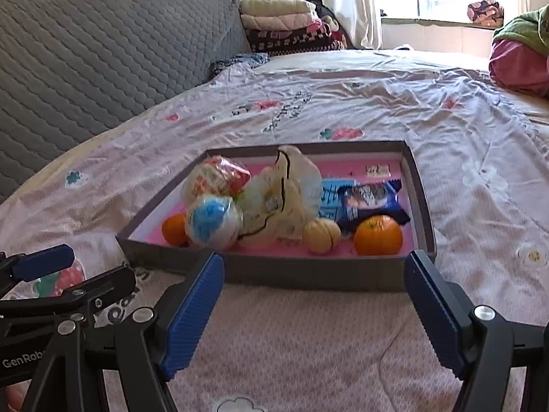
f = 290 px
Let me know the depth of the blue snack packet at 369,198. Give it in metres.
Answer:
0.275 metres
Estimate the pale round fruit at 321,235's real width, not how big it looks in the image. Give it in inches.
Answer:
1.3 inches
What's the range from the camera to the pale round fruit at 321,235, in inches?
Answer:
9.3 inches
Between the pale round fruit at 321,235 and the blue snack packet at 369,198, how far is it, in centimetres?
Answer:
6.7 centimetres
